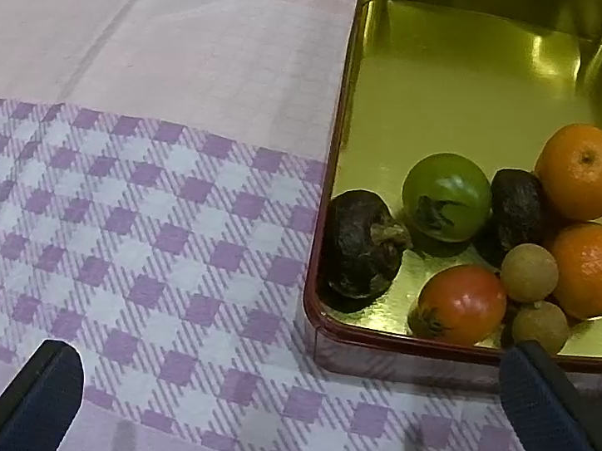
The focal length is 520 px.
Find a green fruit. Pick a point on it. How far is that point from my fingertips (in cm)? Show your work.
Where the fingertips would meet: at (290, 332), depth ≈ 13.1 cm
Green fruit: at (444, 191), depth ≈ 19.8 cm
Ahead = object depth − fingertip depth = 19.8 − 13.1 = 6.7 cm
Right of the fingertips ≈ 6.1 cm
Down from the fingertips ≈ -3.7 cm
Straight-line distance = √(ahead² + right² + down²) = √(6.7² + 6.1² + (-3.7)²) = 9.8 cm
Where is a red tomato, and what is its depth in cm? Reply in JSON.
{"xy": [462, 303], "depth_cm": 17.5}
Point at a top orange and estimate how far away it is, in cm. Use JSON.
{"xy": [583, 164], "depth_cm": 17.4}
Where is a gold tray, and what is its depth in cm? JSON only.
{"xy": [476, 52], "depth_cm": 28.5}
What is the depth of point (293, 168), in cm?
24.3
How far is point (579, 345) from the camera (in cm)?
19.0
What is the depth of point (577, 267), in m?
0.179
